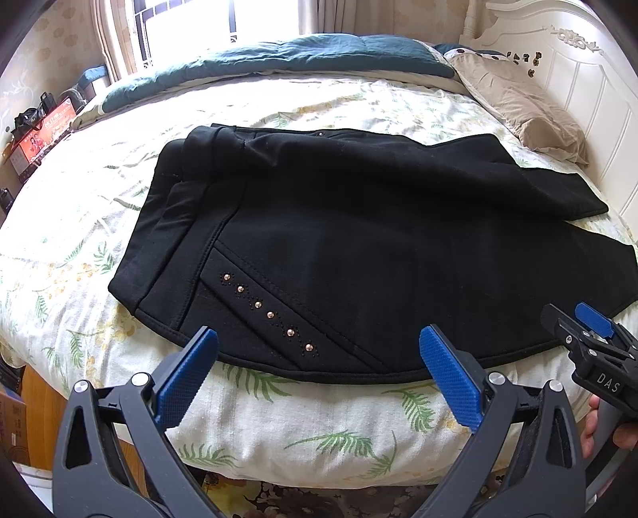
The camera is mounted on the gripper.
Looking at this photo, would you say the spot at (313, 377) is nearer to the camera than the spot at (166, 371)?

no

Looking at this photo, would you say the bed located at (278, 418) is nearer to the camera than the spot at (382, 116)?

yes

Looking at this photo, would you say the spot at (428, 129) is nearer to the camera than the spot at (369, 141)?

no

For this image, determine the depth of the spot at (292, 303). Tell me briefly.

The spot at (292, 303) has a depth from the camera of 0.170m.

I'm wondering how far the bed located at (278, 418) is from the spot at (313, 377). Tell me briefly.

Taking depth into account, the spot at (313, 377) and the bed located at (278, 418) are 0.038m apart.

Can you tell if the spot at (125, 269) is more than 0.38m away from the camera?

no

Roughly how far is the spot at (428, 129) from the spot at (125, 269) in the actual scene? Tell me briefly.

The direct distance between the spot at (428, 129) and the spot at (125, 269) works out to 0.500m.

